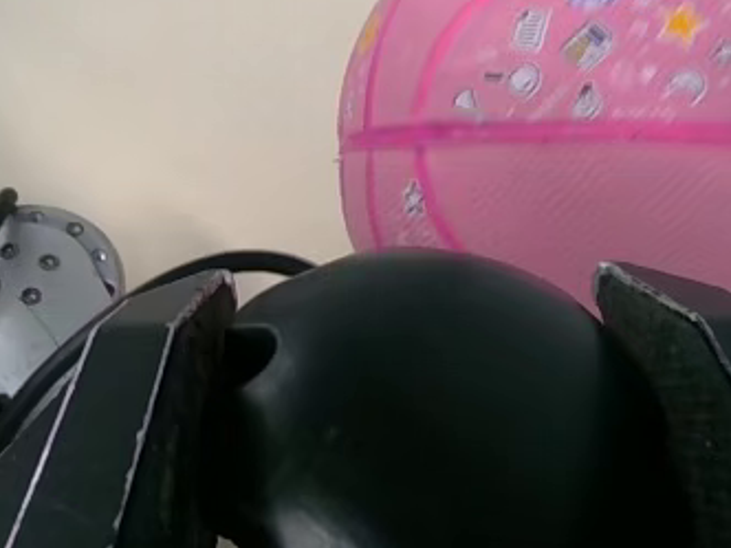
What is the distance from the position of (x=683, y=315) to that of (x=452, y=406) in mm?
22

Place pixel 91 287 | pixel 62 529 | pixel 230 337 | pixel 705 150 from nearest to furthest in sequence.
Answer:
pixel 62 529 → pixel 230 337 → pixel 705 150 → pixel 91 287

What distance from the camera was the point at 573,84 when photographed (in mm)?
210

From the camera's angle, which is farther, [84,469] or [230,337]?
[230,337]

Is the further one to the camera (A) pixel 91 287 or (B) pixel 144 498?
(A) pixel 91 287

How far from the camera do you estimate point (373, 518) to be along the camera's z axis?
0.07 m

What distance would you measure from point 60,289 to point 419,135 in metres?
0.12

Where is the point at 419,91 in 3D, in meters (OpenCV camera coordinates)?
(0.014, -0.049, 0.232)

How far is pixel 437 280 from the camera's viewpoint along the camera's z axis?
88mm

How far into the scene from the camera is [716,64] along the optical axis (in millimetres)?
203

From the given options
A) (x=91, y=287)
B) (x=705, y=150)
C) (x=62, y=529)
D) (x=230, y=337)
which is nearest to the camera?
(x=62, y=529)

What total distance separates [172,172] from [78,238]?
156 mm

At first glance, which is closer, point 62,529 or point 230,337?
point 62,529

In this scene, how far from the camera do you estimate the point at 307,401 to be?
0.08 metres

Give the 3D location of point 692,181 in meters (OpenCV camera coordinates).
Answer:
(0.078, -0.022, 0.207)

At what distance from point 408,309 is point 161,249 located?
308 millimetres

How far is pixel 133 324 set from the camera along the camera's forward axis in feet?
0.25

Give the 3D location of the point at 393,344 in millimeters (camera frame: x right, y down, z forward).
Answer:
(2, 6, 80)

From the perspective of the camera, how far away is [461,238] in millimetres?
228

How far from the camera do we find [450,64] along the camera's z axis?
0.23m

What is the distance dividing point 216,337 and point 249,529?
21 mm

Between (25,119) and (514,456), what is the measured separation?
447 mm

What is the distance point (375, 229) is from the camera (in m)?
0.25
